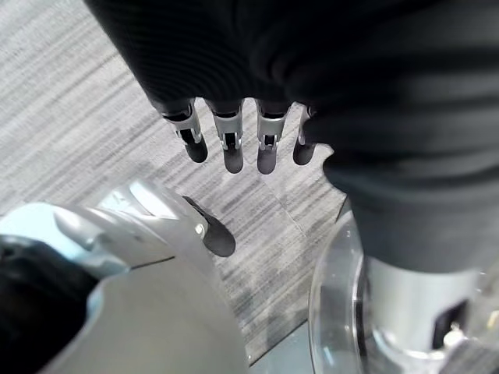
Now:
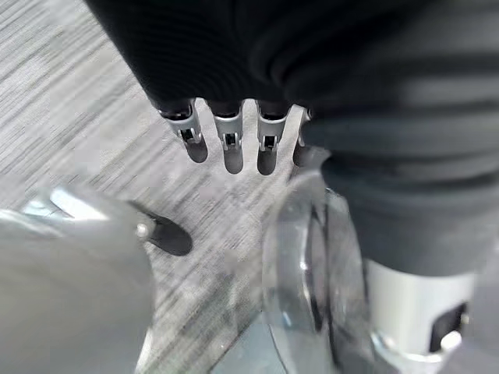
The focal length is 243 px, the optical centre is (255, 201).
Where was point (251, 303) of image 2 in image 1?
[284, 319]
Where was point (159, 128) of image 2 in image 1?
hidden
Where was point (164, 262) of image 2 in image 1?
hidden
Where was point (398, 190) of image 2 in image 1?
on the gripper
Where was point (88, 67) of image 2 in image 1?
hidden
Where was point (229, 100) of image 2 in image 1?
on the gripper
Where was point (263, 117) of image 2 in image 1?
on the gripper
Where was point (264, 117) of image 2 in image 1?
on the gripper
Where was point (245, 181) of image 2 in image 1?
[296, 192]
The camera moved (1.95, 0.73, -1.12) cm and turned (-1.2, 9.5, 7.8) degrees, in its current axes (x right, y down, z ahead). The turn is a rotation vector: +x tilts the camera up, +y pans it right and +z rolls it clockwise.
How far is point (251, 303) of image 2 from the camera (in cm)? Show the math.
Same point in image 1: (284, 319)
Lens distortion: small
With the camera's turn undone = (284, 319) rotated by (1.2, -9.5, -7.8) degrees = (259, 309)
Disparity in x = 259 - 251 = 8 px, too small to triangulate
Estimated depth: about 61.0 cm
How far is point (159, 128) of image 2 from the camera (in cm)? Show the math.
Same point in image 1: hidden, so can't triangulate
Estimated depth: about 54.5 cm
